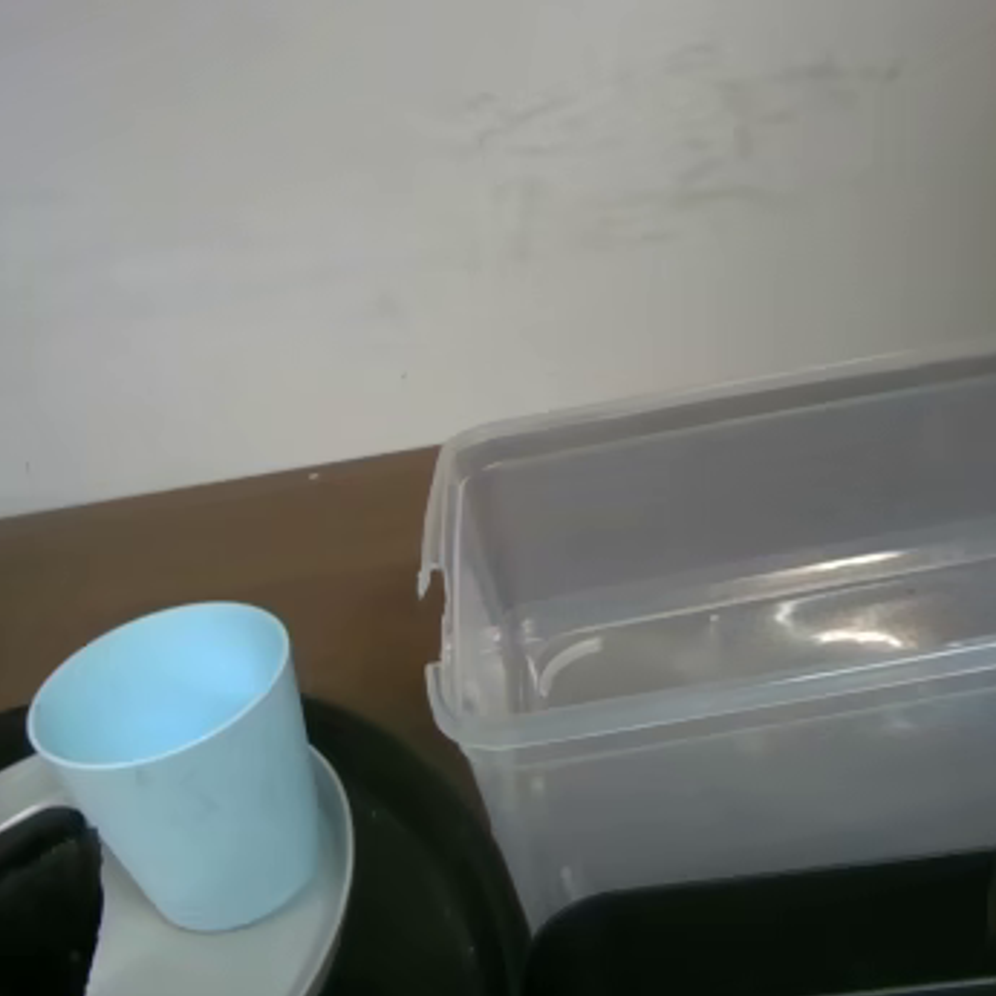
- side-to-side offset of the light-blue cup located at <166, 720> from fingertips
A. left 0.126 m
B. right 0.126 m
- A
- Report the distance the light-blue cup located at <166, 720> lies ahead of the fingertips along the gripper's heading.
A. 0.184 m
B. 0.304 m
- A
